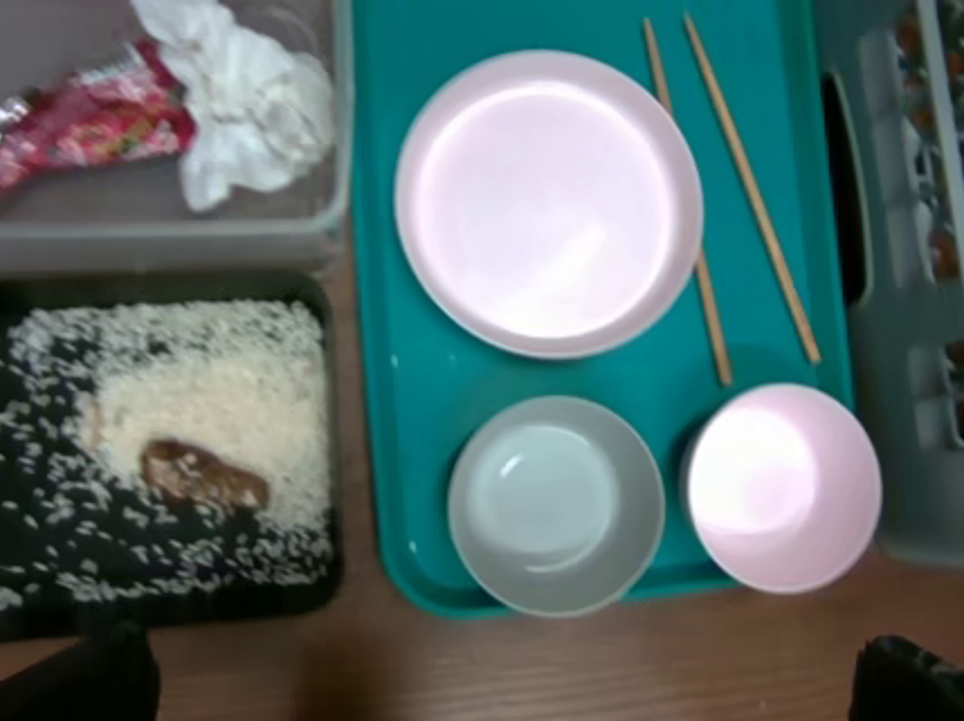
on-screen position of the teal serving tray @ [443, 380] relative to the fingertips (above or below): above
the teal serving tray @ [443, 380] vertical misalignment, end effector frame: 10.8 cm down
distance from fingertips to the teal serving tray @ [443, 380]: 35.1 cm
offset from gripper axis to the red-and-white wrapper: 21.9 cm left, 3.9 cm up
